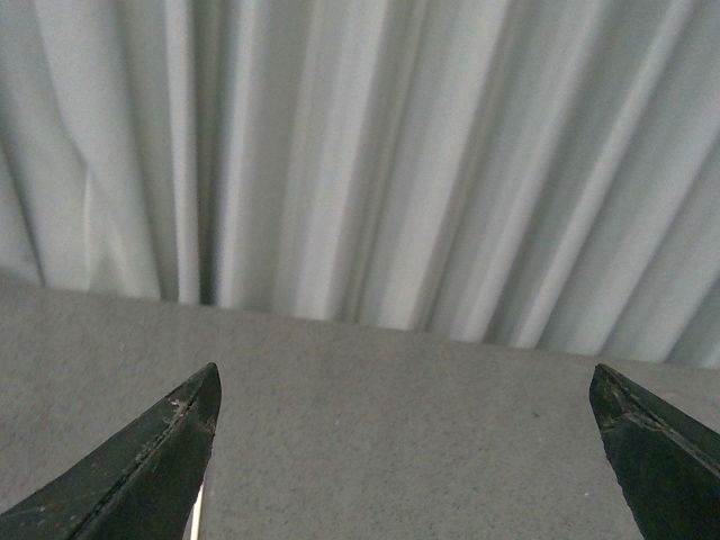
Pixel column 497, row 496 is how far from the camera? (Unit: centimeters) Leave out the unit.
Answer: 45.5
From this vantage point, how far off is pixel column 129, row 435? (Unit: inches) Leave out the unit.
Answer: 2.9
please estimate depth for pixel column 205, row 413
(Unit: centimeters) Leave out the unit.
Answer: 8.9
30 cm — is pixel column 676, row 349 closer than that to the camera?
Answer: no
